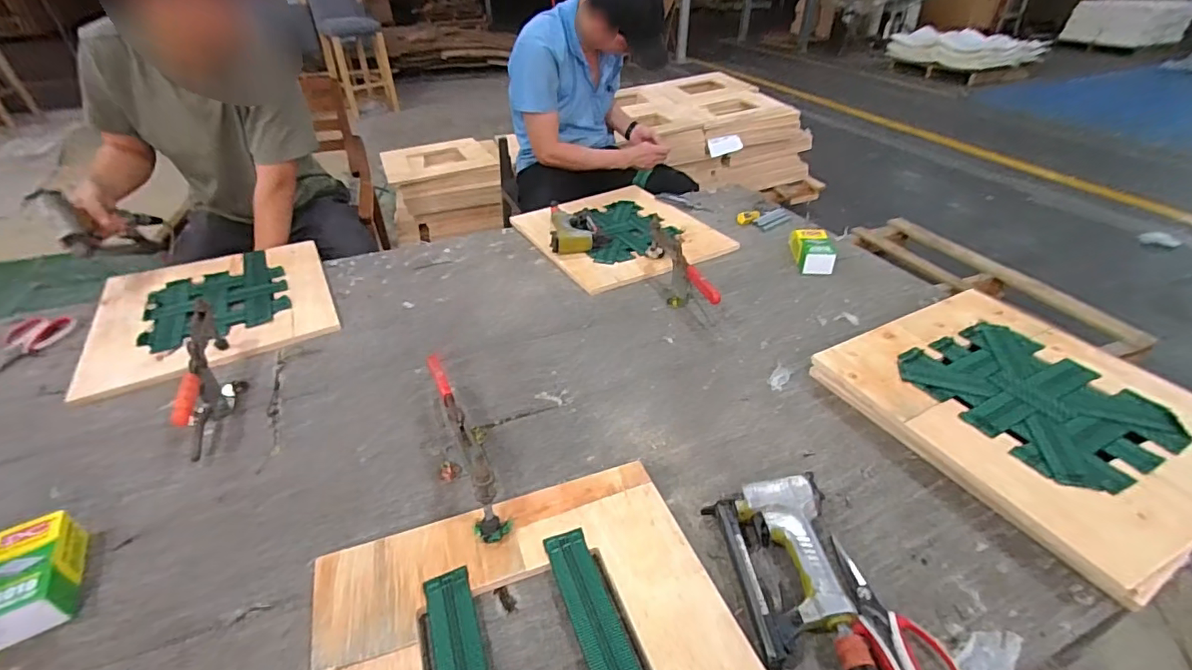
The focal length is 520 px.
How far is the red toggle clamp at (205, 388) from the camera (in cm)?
81.0
